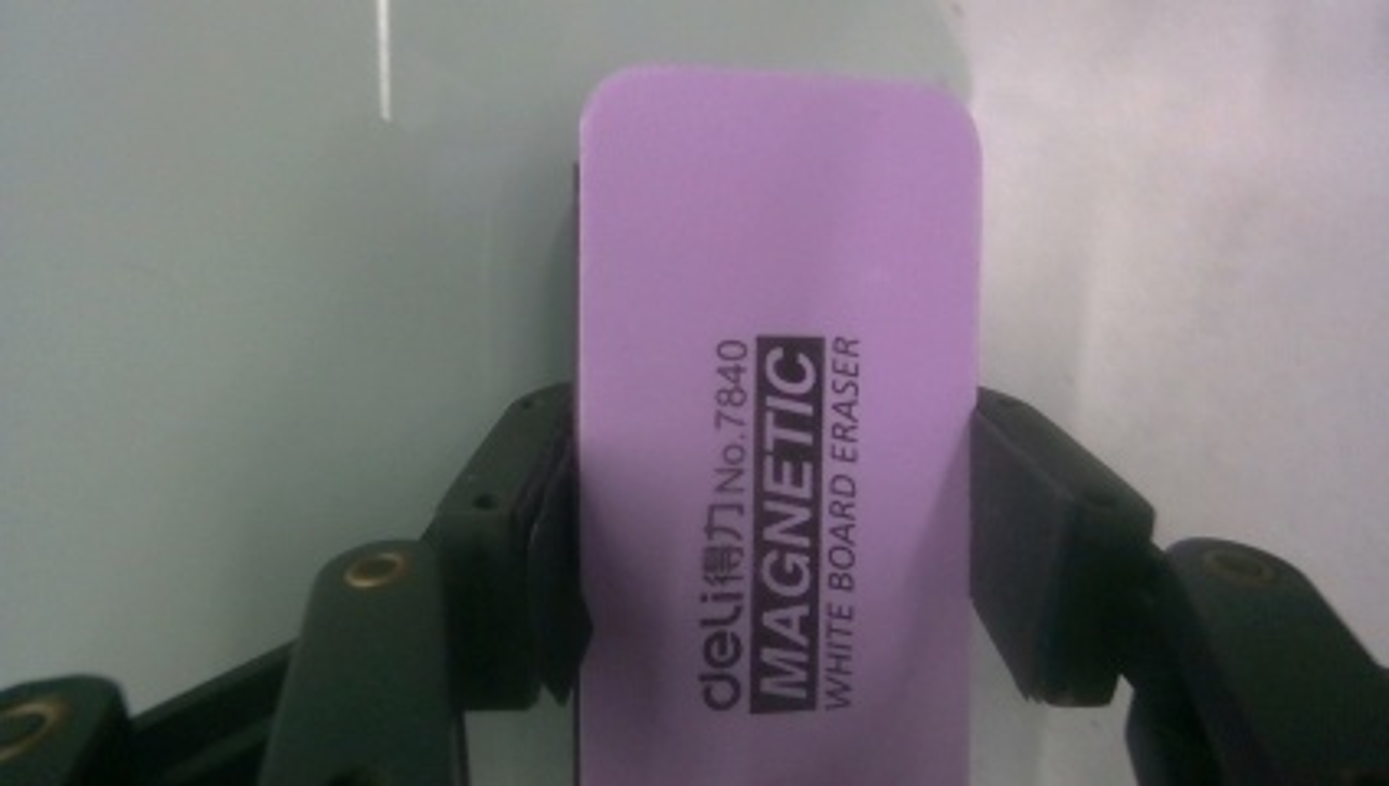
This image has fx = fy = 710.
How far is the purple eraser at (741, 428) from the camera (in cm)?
7.9
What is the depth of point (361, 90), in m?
0.16
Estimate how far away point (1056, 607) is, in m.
0.07
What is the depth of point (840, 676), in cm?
7.7
